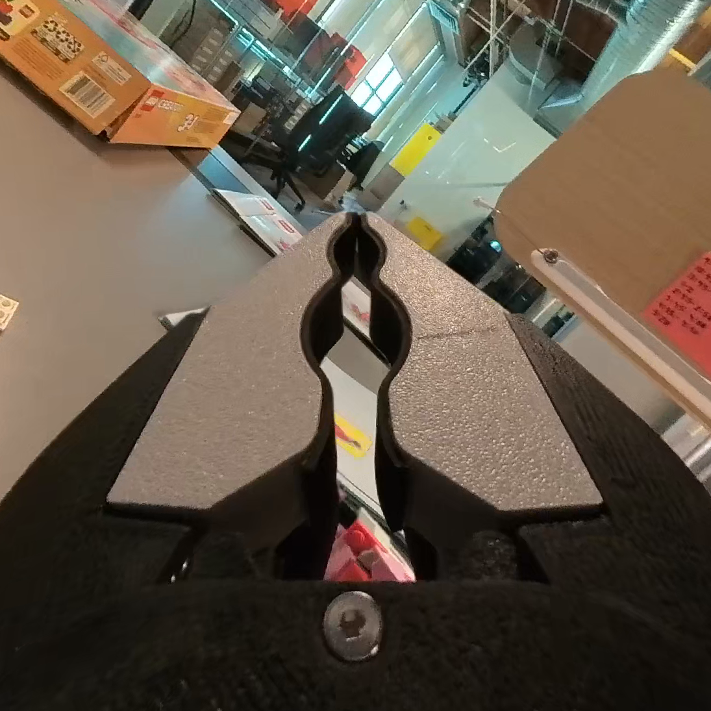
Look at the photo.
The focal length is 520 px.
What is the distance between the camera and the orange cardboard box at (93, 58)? About 35.9 cm.
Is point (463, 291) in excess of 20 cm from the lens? No.
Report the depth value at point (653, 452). About 7.4 cm.
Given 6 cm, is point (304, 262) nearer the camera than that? No.
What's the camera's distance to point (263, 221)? About 52.3 cm.
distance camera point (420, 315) About 9.6 cm.
